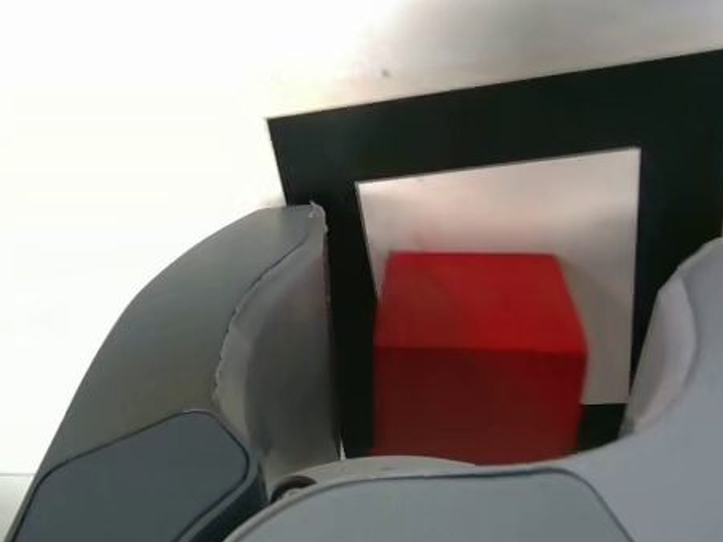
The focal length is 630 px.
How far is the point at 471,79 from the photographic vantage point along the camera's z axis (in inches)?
5.24

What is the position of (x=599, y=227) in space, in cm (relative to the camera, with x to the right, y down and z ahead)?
(5.4, -1.0, 14.7)

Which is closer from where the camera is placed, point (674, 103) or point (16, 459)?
point (674, 103)

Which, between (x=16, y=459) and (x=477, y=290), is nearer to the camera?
(x=477, y=290)

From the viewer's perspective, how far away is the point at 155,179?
15.1 cm

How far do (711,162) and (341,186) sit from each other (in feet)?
0.261

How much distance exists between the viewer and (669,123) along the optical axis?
0.134 m

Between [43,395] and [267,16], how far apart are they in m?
0.138

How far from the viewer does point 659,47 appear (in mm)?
127

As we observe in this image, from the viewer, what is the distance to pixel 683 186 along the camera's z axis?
14.0 cm

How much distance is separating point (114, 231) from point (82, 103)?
34 mm

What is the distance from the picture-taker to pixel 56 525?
6.3 cm

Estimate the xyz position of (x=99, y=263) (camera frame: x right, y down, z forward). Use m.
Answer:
(-0.071, -0.002, 0.165)

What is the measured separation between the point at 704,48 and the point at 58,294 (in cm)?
16.7

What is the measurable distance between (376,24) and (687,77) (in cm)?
6.3

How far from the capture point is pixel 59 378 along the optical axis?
0.187 metres

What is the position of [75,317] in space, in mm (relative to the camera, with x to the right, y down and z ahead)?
(-82, 13, 174)

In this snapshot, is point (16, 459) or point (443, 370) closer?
point (443, 370)

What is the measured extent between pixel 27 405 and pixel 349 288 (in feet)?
0.381

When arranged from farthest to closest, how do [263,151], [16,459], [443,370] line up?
[16,459], [263,151], [443,370]

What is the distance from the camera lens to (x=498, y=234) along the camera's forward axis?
15.0cm

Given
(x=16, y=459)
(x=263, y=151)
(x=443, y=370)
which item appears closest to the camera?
(x=443, y=370)

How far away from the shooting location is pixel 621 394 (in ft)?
0.552
